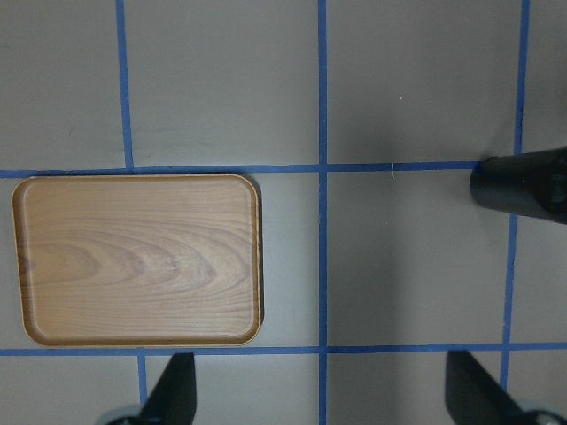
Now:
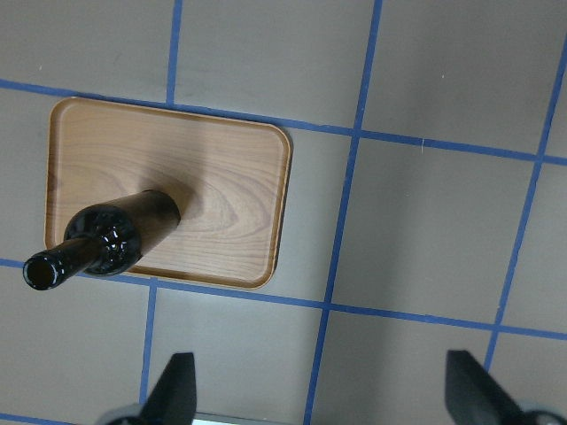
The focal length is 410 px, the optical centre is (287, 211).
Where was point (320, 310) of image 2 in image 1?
[316, 355]
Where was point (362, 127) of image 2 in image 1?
[328, 162]
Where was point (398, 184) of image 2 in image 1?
[375, 213]
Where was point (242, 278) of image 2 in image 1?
[230, 334]
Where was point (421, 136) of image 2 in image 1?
[389, 161]
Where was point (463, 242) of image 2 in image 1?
[454, 262]
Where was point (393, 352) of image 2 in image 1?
[401, 389]
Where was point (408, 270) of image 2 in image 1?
[402, 300]
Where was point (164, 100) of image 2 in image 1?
[123, 165]
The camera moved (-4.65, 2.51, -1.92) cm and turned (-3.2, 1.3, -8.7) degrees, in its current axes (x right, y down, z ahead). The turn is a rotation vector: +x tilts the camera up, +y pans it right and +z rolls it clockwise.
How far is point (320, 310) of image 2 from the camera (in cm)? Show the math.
Match in image 1: (316, 355)
Lens distortion: small
With the camera's turn undone = (316, 355) rotated by (3.2, -1.3, 8.7) degrees = (286, 332)
Disparity in x = 286 - 320 = -34 px
Pixels from centre = 286 - 287 = -1 px
Depth = (focal length * move right - pixels from centre * move ahead) / disparity = (410 * (-4.65) - (-1) * (-1.92)) / (-34) = (-1906.5 - 1.92) / (-34) = -1908.42 / (-34) = 56.1 cm
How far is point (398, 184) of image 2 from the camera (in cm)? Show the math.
Match in image 1: (375, 213)
Lens distortion: small
With the camera's turn undone = (375, 213) rotated by (3.2, -1.3, 8.7) degrees = (366, 203)
Disparity in x = 366 - 398 = -32 px
Pixels from centre = 366 - 287 = 79 px
Depth = (focal length * move right - pixels from centre * move ahead) / disparity = (410 * (-4.65) - 79 * (-1.92)) / (-32) = (-1906.5 - (-151.68)) / (-32) = -1754.82 / (-32) = 54.8 cm
